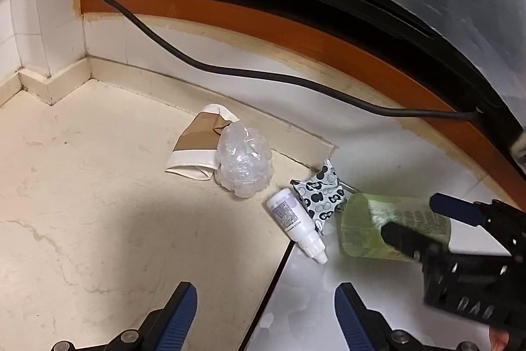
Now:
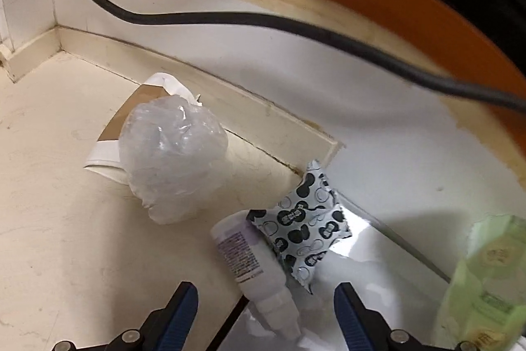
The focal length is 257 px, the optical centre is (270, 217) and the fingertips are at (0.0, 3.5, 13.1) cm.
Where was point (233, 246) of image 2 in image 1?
[281, 209]
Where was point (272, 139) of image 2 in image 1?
[291, 146]
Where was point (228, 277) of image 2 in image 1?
[280, 228]
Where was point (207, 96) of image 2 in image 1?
[245, 119]
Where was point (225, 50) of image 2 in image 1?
[259, 91]
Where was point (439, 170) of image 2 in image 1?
[397, 156]
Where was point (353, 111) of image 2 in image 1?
[342, 126]
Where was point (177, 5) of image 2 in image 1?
[224, 57]
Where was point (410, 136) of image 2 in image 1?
[377, 139]
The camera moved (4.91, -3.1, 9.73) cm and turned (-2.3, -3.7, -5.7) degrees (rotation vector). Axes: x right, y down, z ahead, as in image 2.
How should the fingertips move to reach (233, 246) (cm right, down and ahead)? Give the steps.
Match in image 1: (281, 209)
Lens distortion: small
With the camera's turn undone = (281, 209) rotated by (2.3, 3.7, 5.7) degrees = (299, 201)
Parallax in x = 299 − 233 = 66 px
Pixels from centre = 299 − 270 = 29 px
Depth = (focal length × move right − pixels from centre × move ahead) ÷ parallax = (257 × 4.91 − 29 × 9.73) ÷ 66 = (1261.87 − 282.17) ÷ 66 = 979.7 ÷ 66 = 14.8 cm
Right of the camera = (x − centre x) × depth ÷ focal length = (233 − 270) × 14.8 ÷ 257 = -2.1 cm
Down from the camera = (y − centre y) × depth ÷ focal length = (246 − 217) × 14.8 ÷ 257 = 1.7 cm
From the fingertips = (right, down, depth) − fingertips = (-2.1, 1.7, 14.8) − (0.0, 3.5, 13.1) = (-2.1, -1.8, 1.7) cm
Between the fingers? no
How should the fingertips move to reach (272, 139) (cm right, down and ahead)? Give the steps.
Match in image 1: (291, 146)
Lens distortion: small
With the camera's turn undone = (291, 146) rotated by (2.3, 3.7, 5.7) degrees = (316, 137)
Parallax in x = 316 − 272 = 44 px
Pixels from centre = 316 − 270 = 46 px
Depth = (focal length × move right − pixels from centre × move ahead) ÷ parallax = (257 × 4.91 − 46 × 9.73) ÷ 44 = (1261.87 − 447.58) ÷ 44 = 814.29 ÷ 44 = 18.5 cm
Right of the camera ≈ 0.2 cm
Down from the camera ≈ -5.8 cm
From the fingertips = (right, down, depth) − fingertips = (0.2, -5.8, 18.5) − (0.0, 3.5, 13.1) = (0.2, -9.3, 5.4) cm
Between the fingers? no
